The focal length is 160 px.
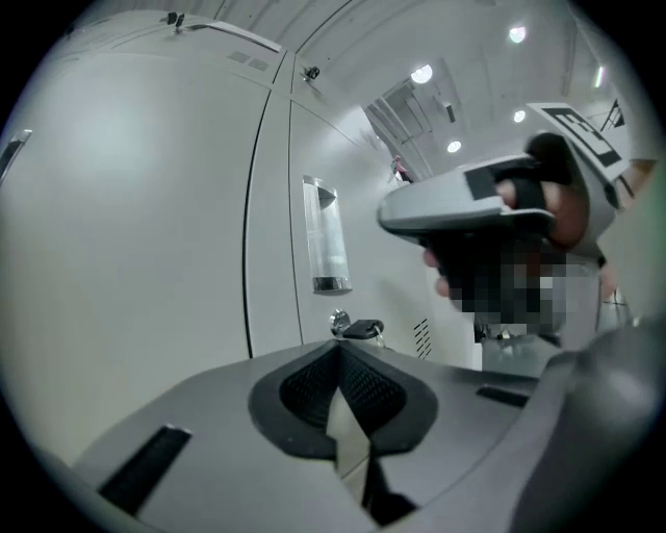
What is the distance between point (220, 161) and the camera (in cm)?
7.7

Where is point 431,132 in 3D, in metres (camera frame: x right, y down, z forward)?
(2.772, -3.847, 3.338)

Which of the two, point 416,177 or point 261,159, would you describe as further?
point 416,177

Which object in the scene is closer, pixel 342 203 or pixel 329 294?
pixel 329 294

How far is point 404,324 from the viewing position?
181mm

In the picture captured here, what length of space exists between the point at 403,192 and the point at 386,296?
114 millimetres

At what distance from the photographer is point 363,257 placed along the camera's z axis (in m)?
0.155

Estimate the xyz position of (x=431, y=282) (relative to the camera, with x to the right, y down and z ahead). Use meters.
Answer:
(0.187, 0.035, 0.280)

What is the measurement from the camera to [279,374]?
6.3 centimetres

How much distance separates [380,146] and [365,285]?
0.428m

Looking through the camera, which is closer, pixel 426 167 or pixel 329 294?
pixel 329 294

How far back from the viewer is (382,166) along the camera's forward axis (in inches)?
12.11

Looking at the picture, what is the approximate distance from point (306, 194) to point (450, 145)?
638.3 centimetres

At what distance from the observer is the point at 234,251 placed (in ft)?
0.245

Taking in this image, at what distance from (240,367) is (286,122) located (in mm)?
216

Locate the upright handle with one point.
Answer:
(325, 234)

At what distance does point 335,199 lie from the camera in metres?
0.150

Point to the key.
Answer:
[361, 330]

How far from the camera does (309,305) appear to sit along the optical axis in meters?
0.100
